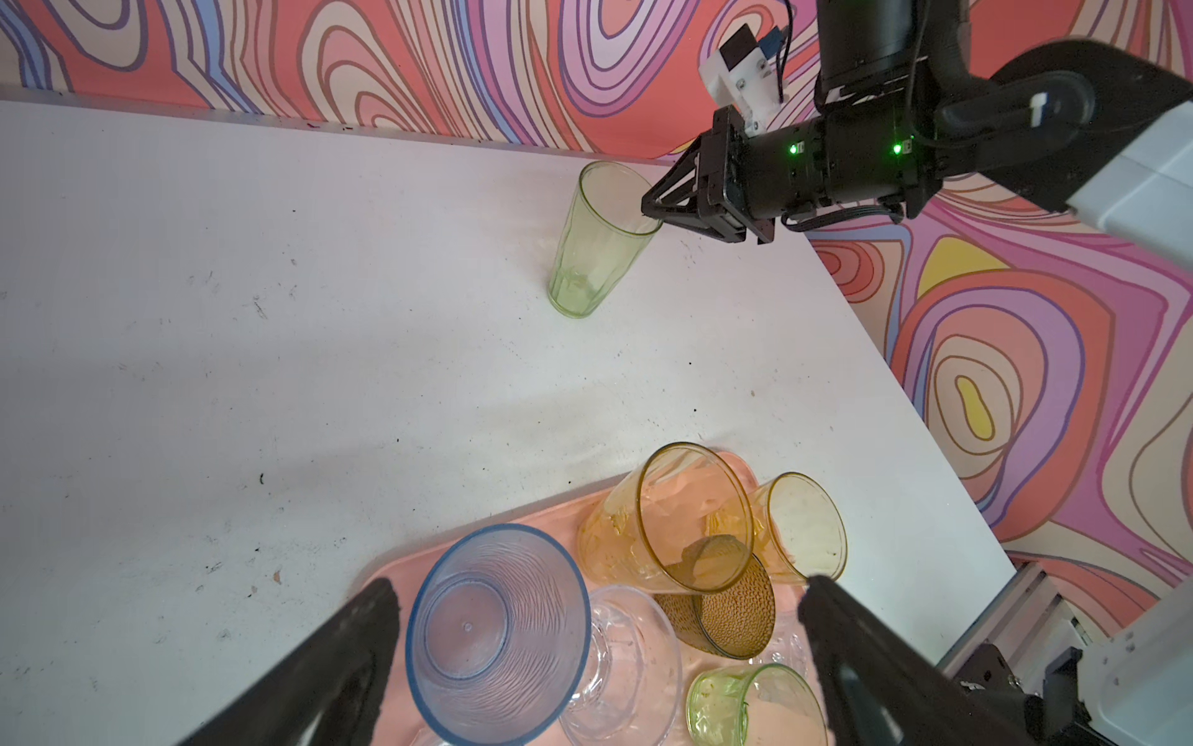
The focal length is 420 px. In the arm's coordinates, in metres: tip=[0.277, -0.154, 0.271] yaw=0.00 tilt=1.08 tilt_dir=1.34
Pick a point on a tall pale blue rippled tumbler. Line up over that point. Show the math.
Tall pale blue rippled tumbler: pixel (499, 630)
Going straight down, the gripper lands at: (453, 640)
Error right in the picture ≈ 0.031 m
Error up in the picture ≈ 0.005 m
Picture right, in the arm's axes = (cos(yaw), sin(yaw)) = (cos(0.00), sin(0.00)) = (1.000, 0.000)
Picture up, in the arm's axes = (-sin(yaw), cos(yaw)) = (0.000, 1.000)
Move = error right × picture right + error up × picture up = 0.031 × (1.000, 0.000) + 0.005 × (0.000, 1.000) = (0.031, 0.005) m
New position = tip + move = (0.277, -0.154) + (0.031, 0.005) = (0.308, -0.149) m
Distance to move = √(0.031² + 0.005²) = 0.031 m
Lined up before moving (within 0.02 m)? 0.031 ≥ 0.02, so no
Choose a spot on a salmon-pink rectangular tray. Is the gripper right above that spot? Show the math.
Salmon-pink rectangular tray: pixel (399, 721)
Going straight down, the gripper lands at: (453, 640)
Error right in the picture ≈ -0.025 m
Error up in the picture ≈ -0.041 m
Picture right, in the arm's axes = (cos(yaw), sin(yaw)) = (cos(0.00), sin(0.00)) = (1.000, 0.000)
Picture up, in the arm's axes = (-sin(yaw), cos(yaw)) = (0.000, 1.000)
Move = error right × picture right + error up × picture up = -0.025 × (1.000, 0.000) + (-0.041) × (0.000, 1.000) = (-0.025, -0.041) m
New position = tip + move = (0.277, -0.154) + (-0.025, -0.041) = (0.252, -0.195) m
Distance to move = √((-0.025)² + (-0.041)²) = 0.048 m
Lined up (within 0.02 m)? 0.048 ≥ 0.02, so no
